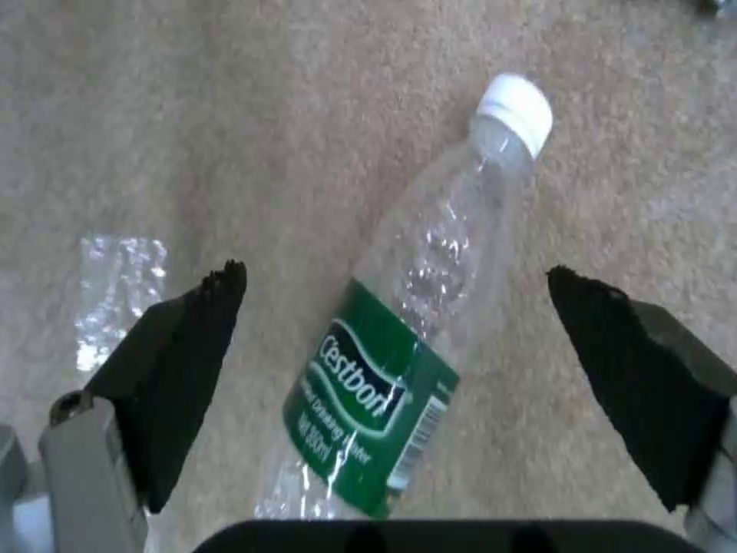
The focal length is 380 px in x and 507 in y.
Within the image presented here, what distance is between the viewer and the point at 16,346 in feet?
0.70

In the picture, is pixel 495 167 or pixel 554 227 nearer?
pixel 495 167

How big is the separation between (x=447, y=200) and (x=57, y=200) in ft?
0.71

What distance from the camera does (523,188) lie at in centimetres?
19.7

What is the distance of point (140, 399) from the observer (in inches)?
2.76

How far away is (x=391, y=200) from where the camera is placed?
202mm

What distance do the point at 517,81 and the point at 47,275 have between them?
26.5 centimetres

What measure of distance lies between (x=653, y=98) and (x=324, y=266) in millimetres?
186

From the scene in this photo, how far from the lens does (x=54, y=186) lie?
0.691 feet

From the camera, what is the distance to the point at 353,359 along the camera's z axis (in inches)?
5.64

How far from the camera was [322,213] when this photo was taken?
204 millimetres

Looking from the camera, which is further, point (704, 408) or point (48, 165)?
point (48, 165)

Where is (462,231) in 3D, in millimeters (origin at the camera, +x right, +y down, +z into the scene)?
(40, -15, 162)

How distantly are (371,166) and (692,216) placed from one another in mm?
170

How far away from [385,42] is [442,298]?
11.4cm

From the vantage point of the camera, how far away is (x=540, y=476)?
199 mm

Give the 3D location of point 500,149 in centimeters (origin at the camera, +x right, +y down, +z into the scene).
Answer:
(5.8, -4.3, 16.6)

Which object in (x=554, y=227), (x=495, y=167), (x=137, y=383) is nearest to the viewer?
(x=137, y=383)

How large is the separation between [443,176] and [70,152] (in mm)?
209

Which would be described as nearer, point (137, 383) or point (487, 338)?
point (137, 383)

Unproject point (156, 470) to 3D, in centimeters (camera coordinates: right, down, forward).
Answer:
(-4.3, 2.9, 7.5)

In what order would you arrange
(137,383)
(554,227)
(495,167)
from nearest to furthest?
(137,383)
(495,167)
(554,227)

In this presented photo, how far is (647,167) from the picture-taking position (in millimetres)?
194
